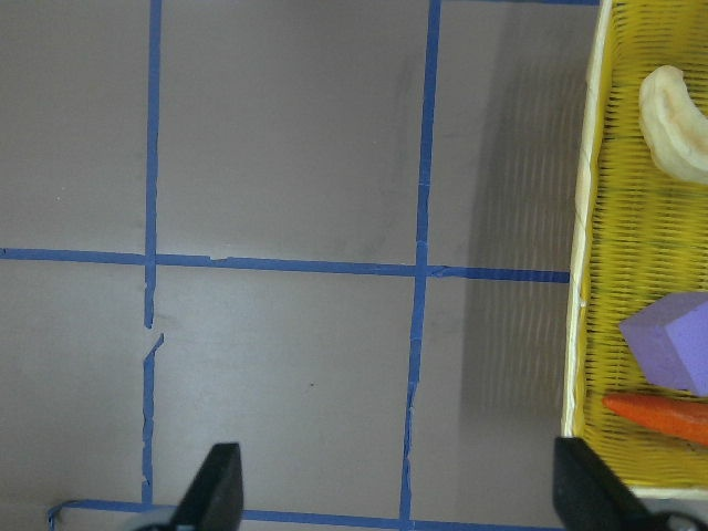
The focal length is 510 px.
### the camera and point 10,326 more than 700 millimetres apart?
No

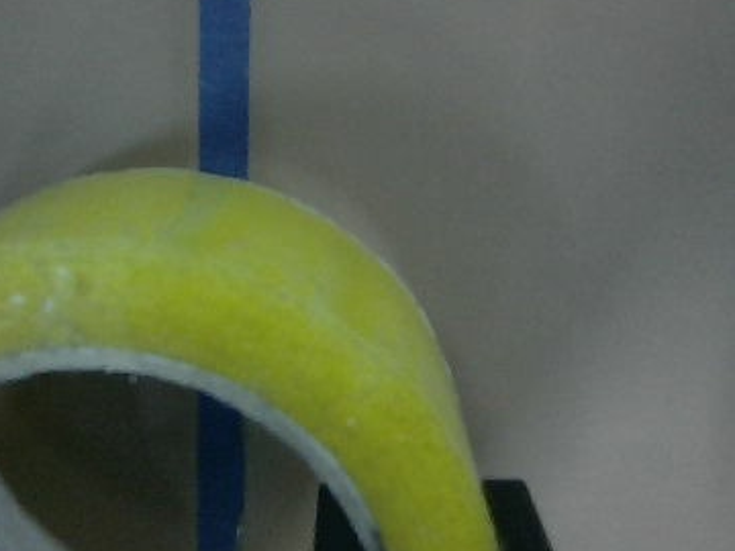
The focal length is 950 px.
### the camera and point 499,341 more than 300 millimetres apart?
No

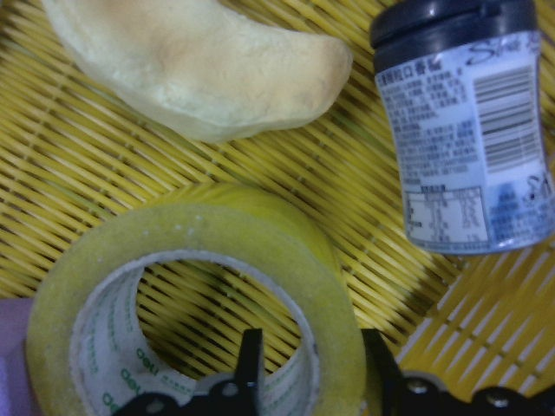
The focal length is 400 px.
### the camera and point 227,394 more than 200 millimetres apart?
No

